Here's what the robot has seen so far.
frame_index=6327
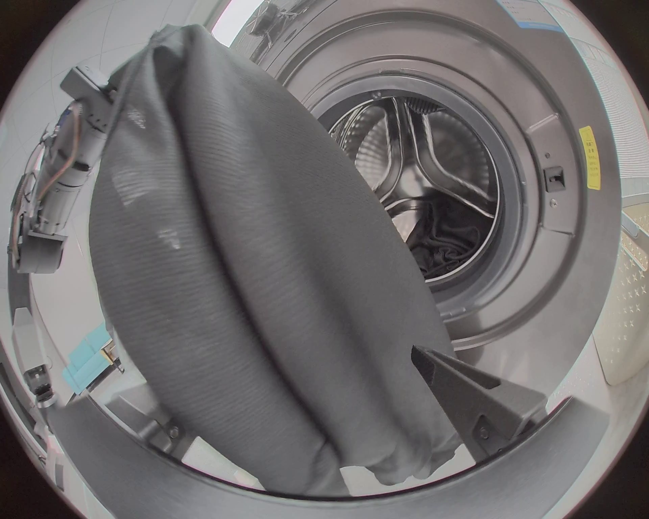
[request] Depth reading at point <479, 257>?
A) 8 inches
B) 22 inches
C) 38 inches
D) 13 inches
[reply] A
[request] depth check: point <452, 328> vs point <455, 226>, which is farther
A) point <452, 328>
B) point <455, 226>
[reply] B
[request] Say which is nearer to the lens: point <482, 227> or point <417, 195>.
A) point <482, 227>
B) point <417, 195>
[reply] A
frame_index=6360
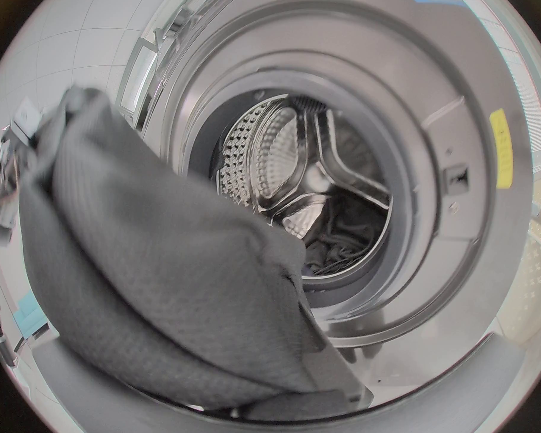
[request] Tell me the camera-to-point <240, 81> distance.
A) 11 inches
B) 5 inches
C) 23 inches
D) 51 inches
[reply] B
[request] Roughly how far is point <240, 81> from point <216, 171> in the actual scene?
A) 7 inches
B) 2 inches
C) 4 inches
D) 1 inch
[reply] A
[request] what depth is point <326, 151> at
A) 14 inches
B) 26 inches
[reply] A
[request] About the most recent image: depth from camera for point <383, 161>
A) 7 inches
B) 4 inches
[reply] B
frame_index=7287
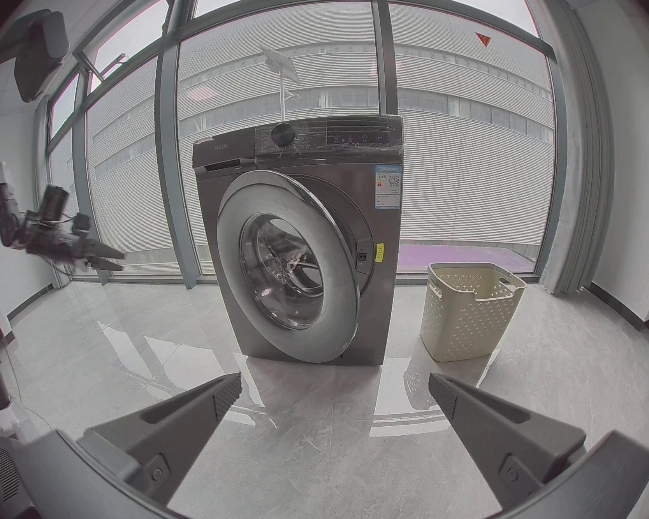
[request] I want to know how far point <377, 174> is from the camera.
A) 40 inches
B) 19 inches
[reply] B
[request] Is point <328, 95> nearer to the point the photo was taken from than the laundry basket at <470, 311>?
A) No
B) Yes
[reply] A
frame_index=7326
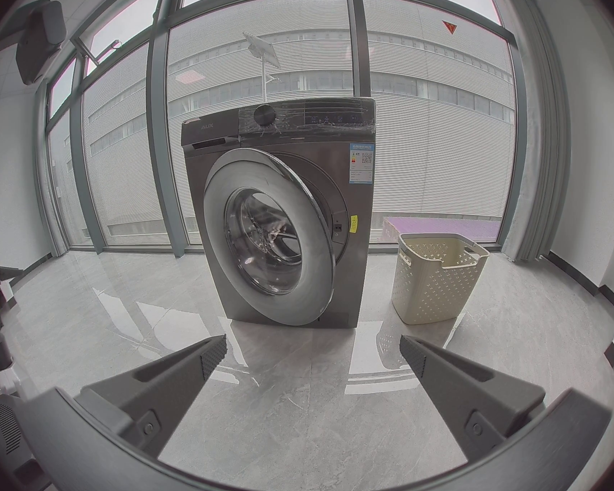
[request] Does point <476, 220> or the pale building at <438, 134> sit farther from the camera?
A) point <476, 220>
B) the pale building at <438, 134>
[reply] A
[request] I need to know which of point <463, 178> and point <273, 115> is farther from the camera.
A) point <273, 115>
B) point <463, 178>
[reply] B
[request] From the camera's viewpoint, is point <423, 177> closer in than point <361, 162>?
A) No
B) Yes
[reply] A
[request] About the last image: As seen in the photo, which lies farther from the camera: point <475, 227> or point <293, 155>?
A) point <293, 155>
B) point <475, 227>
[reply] B
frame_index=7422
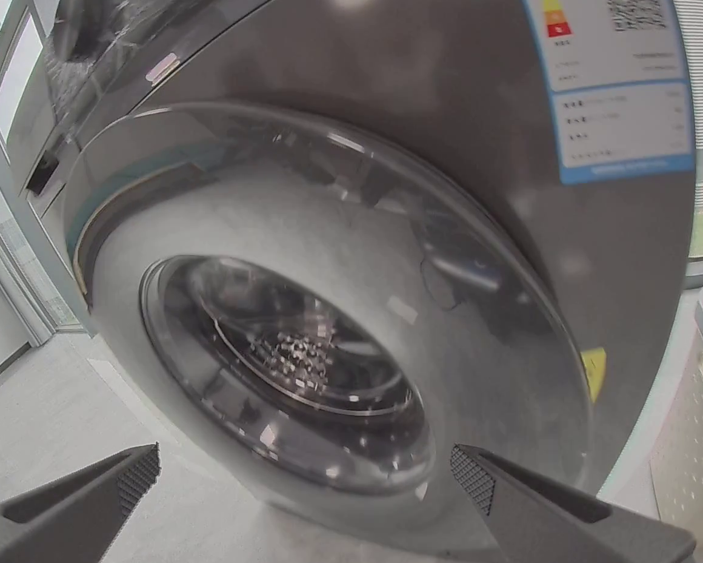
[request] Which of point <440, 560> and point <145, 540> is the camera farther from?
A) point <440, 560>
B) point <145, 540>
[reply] B
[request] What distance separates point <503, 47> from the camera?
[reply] 4 inches
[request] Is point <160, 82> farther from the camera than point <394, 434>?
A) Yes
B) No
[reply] B
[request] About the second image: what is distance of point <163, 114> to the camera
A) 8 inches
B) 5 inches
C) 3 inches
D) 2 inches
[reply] A
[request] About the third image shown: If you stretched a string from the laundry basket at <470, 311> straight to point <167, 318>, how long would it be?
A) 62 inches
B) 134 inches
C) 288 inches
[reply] A
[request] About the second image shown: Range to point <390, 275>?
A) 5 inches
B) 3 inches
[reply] A
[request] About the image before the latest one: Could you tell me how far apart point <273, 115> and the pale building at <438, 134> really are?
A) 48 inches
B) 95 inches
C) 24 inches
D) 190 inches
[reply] A
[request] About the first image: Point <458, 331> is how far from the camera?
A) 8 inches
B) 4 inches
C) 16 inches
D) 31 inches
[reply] A
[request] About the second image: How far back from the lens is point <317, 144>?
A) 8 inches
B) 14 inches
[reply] B
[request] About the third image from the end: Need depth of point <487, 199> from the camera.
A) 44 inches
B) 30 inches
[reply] A
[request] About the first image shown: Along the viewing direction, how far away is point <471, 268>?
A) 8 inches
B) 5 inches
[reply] A
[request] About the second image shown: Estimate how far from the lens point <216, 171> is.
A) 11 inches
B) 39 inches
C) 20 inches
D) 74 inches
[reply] A
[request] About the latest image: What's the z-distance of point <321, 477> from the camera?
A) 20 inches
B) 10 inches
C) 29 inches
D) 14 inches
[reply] D
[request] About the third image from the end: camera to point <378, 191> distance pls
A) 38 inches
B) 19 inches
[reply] B
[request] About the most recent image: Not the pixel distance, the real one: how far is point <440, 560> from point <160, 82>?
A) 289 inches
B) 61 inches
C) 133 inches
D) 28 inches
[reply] D
